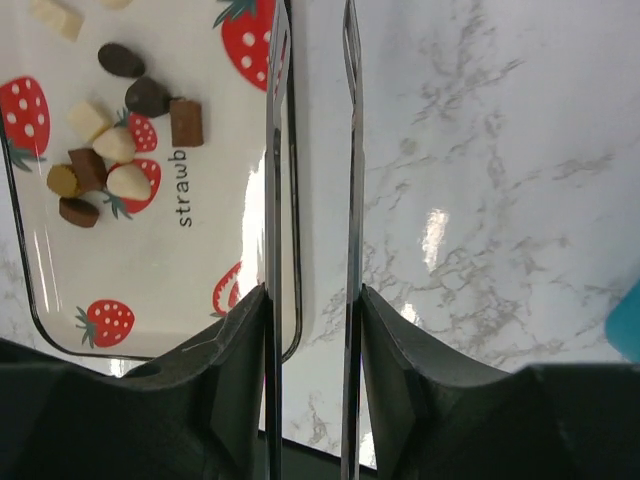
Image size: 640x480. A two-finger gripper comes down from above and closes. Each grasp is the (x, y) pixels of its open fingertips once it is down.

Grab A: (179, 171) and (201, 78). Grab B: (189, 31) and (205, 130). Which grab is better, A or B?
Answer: A

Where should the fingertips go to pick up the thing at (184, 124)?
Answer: [[184, 76], [198, 172]]

